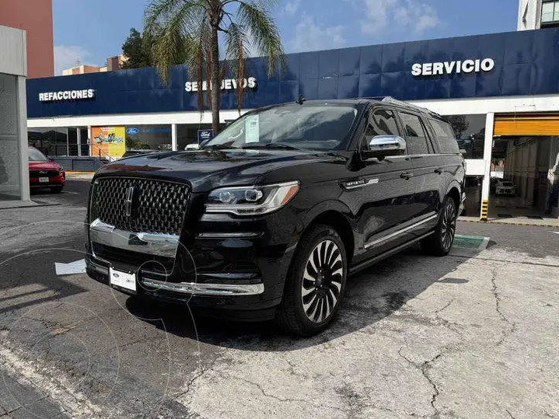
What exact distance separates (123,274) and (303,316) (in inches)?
52.1

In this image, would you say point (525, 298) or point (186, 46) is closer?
point (525, 298)

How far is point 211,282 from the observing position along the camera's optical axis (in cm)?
303

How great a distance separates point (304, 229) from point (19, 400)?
203cm

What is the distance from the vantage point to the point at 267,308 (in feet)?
10.3

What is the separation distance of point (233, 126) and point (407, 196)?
80.9 inches

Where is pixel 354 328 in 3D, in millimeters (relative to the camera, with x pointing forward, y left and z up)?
(3848, -607, -968)

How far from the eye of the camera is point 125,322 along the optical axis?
3.86m

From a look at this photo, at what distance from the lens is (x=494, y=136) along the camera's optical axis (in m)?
17.2

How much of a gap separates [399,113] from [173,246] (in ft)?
10.8

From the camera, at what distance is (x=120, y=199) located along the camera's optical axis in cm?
341

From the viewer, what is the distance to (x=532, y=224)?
15.5m

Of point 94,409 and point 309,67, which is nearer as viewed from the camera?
point 94,409

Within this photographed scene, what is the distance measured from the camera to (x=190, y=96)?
24.2m

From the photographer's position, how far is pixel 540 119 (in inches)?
629

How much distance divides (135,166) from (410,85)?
54.8ft

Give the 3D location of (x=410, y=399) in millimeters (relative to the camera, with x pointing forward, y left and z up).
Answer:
(2789, -769, -1117)

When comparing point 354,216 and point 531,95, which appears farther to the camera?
point 531,95

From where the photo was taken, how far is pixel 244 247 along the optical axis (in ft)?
9.86

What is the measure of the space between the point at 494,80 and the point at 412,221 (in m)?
13.7

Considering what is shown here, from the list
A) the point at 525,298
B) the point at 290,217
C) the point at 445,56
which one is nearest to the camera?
the point at 290,217

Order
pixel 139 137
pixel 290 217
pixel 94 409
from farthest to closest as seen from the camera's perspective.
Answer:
pixel 139 137, pixel 290 217, pixel 94 409

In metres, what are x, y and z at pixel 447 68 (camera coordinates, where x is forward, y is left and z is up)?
(17.47, -6.18, 5.21)
